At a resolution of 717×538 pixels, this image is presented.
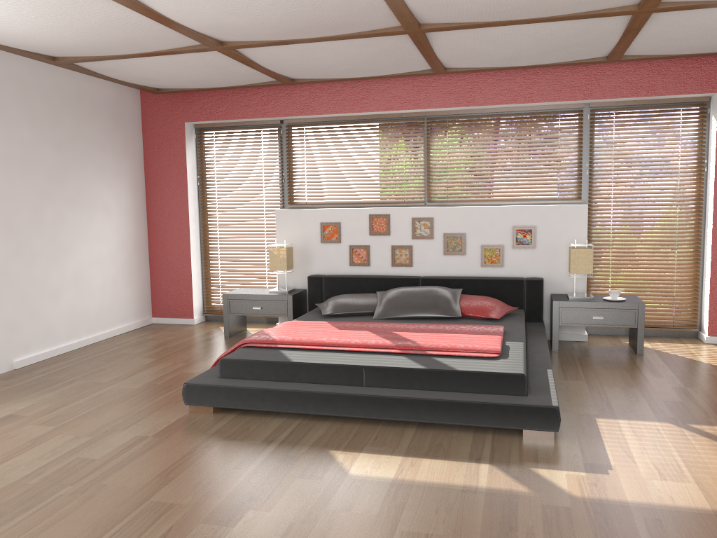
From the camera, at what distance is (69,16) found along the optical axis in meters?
3.55

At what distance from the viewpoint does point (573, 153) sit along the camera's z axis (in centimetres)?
567

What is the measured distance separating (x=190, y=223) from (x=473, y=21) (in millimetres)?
3750

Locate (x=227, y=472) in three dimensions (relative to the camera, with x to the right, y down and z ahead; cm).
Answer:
(-62, 96, 293)

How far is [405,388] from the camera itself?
3569 mm

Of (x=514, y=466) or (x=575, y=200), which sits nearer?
(x=514, y=466)

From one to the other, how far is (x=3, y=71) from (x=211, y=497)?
3.85 m

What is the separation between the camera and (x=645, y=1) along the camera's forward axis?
138 inches

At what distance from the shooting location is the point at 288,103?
6.05 m

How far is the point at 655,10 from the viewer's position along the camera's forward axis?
3707 mm

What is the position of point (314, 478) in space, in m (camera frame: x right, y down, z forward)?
(-0.20, 0.96, 2.85)

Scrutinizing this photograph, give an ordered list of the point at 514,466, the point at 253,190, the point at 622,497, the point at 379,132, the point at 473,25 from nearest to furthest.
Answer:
1. the point at 622,497
2. the point at 514,466
3. the point at 473,25
4. the point at 379,132
5. the point at 253,190

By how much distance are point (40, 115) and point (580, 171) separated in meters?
4.67

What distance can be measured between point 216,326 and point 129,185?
1.68m

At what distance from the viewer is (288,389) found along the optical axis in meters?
3.59

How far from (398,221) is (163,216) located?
99.9 inches

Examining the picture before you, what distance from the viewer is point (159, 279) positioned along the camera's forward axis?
6627 mm

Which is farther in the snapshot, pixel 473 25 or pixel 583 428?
pixel 473 25

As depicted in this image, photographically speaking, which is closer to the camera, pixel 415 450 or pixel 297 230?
pixel 415 450

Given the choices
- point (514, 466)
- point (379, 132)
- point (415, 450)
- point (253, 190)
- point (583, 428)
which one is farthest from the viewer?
point (253, 190)

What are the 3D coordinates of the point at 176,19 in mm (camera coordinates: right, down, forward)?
(-1084, -1489, 3704)

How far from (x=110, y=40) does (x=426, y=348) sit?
2842mm

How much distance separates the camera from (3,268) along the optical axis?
4.77 m
